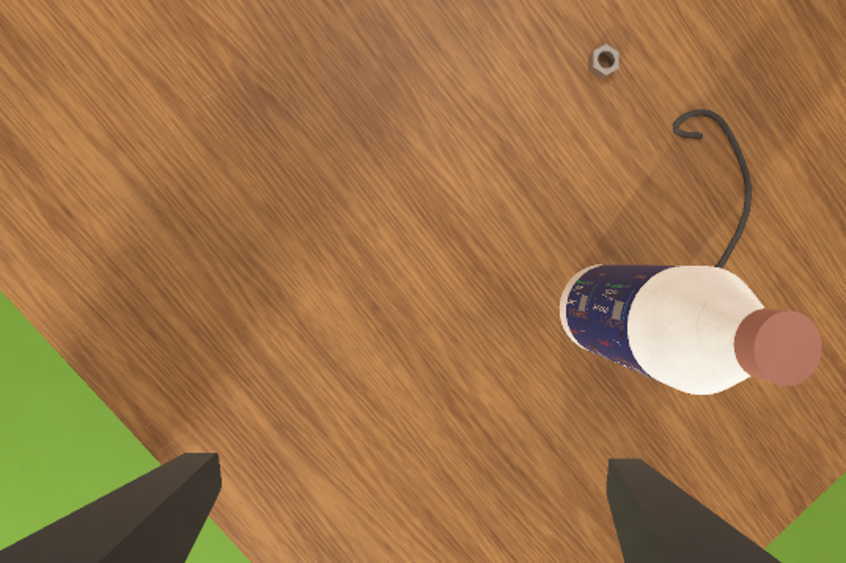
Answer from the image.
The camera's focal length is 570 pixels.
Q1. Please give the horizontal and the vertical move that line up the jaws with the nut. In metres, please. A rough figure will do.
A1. right by 0.11m, up by 0.11m

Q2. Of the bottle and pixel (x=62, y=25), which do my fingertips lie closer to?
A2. the bottle

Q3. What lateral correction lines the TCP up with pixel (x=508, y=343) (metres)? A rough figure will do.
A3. right by 0.04m

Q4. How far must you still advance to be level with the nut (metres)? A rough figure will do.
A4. 0.33m

